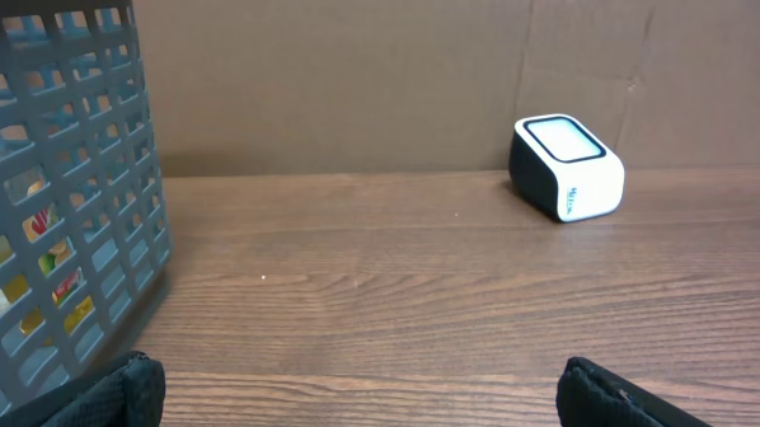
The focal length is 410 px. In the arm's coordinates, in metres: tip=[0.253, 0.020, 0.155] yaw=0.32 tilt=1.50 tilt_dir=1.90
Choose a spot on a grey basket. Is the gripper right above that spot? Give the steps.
Grey basket: pixel (43, 56)
Going straight down, the gripper lands: below the image
Gap right in the image ≈ -0.165 m
Gap up in the image ≈ 0.169 m
Image right, in the arm's axes = (cos(yaw), sin(yaw)) = (cos(0.32), sin(0.32)) = (0.949, 0.315)
Image up, in the arm's axes = (-sin(yaw), cos(yaw)) = (-0.315, 0.949)
Move = gap right × image right + gap up × image up = -0.165 × (0.949, 0.315) + 0.169 × (-0.315, 0.949) = (-0.210, 0.108) m
Target = tip + move = (0.253, 0.020) + (-0.210, 0.108) = (0.043, 0.128) m
Distance to move = √((-0.210)² + 0.108²) = 0.236 m
Lined up (within 0.02 m)? 0.236 ≥ 0.02, so no
